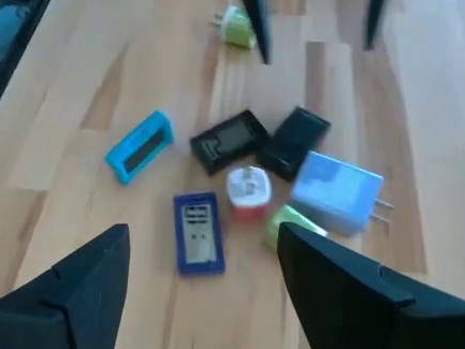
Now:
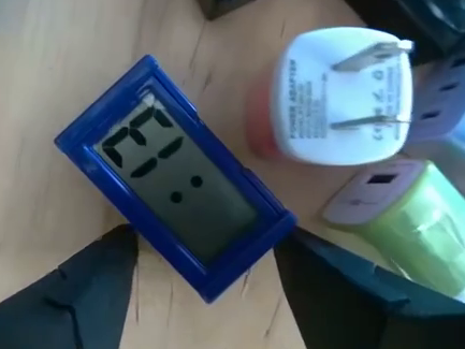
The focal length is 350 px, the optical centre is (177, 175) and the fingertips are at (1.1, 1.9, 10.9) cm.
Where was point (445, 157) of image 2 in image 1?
[298, 206]
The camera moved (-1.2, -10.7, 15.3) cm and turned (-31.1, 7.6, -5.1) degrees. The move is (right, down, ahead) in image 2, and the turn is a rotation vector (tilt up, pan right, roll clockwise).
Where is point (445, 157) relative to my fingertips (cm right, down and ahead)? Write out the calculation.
In image 1: (298, 206)
Lens distortion: small
Corrected for the turn = (298, 206) rotated by (31.1, -7.6, 5.1) degrees = (262, 17)
Disparity in x = 262 − 445 = -183 px
Pixels from centre = 262 − 177 = 85 px
Depth = (focal length × move right − pixels from centre × move ahead) / disparity = (350 × (-1.2) − 85 × 15.3) / (-183) = (-420 − 1300.5) / (-183) = -1720.5 / (-183) = 9.4 cm
Right of the camera = (x − centre x) × depth / focal length = (445 − 177) × 9.4 / 350 = 7.2 cm
Down from the camera = (y − centre y) × depth / focal length = (157 − 175) × 9.4 / 350 = -0.5 cm
Offset = (right, down, depth) − fingertips = (7.2, -0.5, 9.4) − (1.1, 1.9, 10.9) = (6.1, -2.4, -1.5) cm
Is that point where the fingertips would close? no
